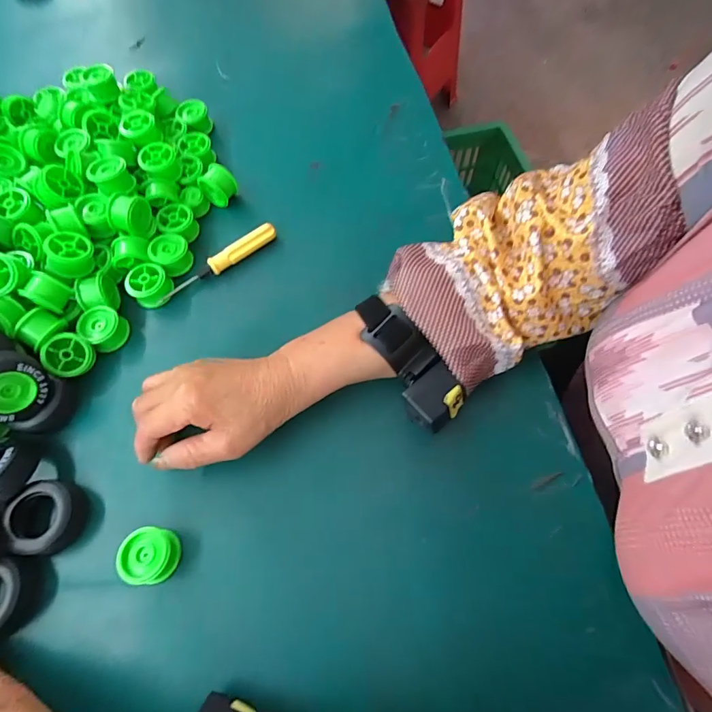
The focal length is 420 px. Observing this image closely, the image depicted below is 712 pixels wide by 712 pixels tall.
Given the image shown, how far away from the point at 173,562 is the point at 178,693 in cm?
7.3

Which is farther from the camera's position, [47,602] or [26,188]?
[26,188]

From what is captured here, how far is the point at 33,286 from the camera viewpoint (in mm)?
322

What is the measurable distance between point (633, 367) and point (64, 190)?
18.00 inches

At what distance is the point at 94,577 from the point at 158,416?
0.125m

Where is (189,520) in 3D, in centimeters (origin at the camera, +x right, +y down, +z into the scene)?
(-12.5, 12.3, 31.6)

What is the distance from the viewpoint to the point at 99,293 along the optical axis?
357 mm

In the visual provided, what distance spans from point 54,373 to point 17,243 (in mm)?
128

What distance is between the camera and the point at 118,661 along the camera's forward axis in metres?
0.268

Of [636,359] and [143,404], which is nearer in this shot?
[636,359]

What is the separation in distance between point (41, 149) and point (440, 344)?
1.364ft

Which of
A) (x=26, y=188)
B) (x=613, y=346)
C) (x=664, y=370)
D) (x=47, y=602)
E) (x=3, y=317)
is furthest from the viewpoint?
(x=26, y=188)

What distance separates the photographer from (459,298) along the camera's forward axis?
11.66 inches

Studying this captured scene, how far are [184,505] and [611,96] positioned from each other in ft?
6.313

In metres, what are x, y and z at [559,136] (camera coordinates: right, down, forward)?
(0.744, -0.804, 1.543)

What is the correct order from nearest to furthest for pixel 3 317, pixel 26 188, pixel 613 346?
pixel 613 346, pixel 3 317, pixel 26 188

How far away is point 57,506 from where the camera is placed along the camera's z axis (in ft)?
0.960

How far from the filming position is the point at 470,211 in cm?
30.0

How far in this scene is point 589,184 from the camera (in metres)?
0.253

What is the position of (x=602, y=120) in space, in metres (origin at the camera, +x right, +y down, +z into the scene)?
(0.912, -0.872, 1.557)

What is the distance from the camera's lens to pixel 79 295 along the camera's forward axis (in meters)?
0.352

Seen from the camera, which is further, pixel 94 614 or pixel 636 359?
pixel 94 614

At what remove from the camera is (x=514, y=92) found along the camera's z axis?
1.482 metres
